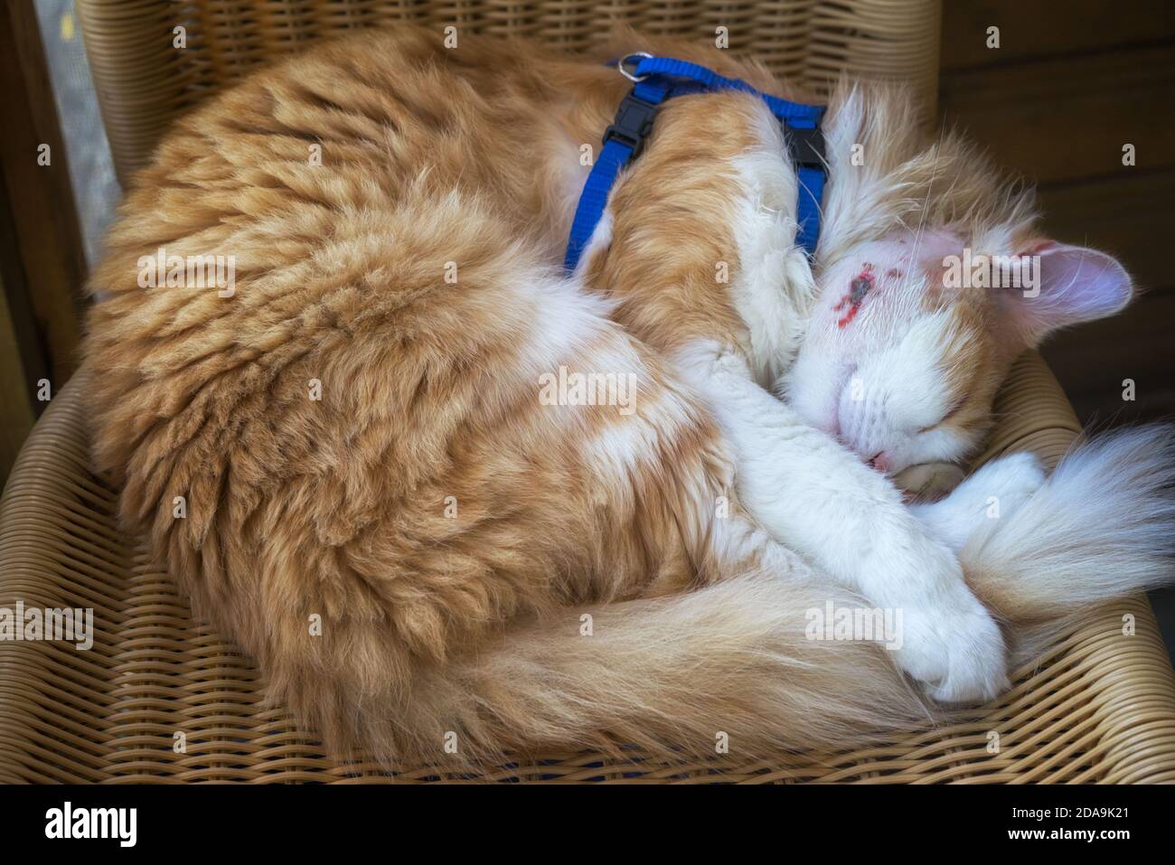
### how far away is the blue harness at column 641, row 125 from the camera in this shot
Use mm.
692 millimeters

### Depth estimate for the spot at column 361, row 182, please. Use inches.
25.5 inches

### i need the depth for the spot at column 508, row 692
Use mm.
569 millimeters

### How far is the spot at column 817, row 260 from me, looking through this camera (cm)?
68.7 centimeters

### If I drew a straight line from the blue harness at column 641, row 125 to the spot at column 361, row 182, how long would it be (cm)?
12.9 centimeters

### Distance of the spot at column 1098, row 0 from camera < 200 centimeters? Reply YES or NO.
YES

